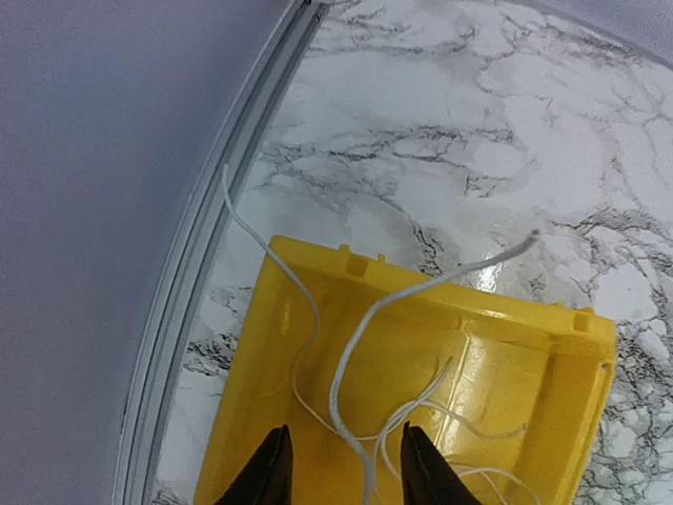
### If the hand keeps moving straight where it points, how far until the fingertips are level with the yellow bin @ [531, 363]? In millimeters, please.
76 mm.

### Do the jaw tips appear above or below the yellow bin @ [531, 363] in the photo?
Below.

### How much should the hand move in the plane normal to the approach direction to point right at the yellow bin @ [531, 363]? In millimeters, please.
Right 108 mm, then down 42 mm.

